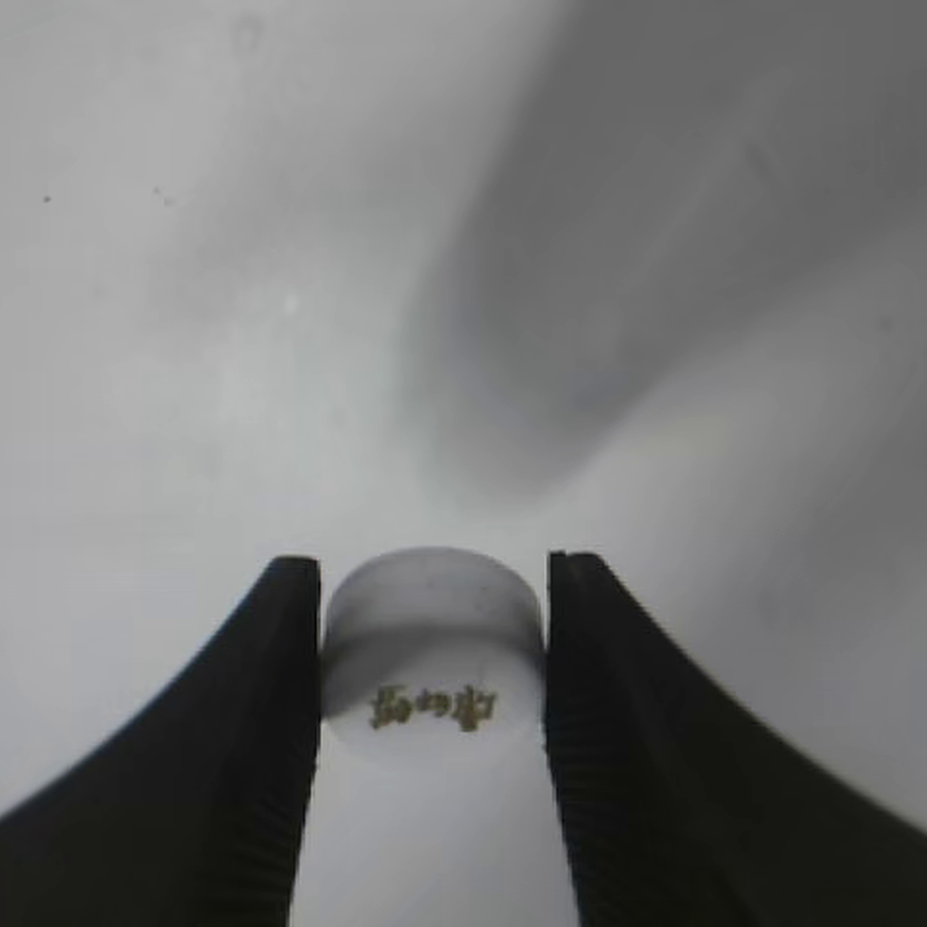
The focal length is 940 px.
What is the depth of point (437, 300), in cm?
14.8
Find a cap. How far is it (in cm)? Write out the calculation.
Location: (429, 667)
Endpoints: (427, 547), (436, 753)
Size in the image = √((436 − 427)² + (753 − 547)²) = 206 px
Physical size ≈ 2.6 cm
Distance from the camera = focal length × physical size / size in the image = 940 × 2.6 / 206 = 11.9 cm
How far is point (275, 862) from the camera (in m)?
0.089
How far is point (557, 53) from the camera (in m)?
0.131
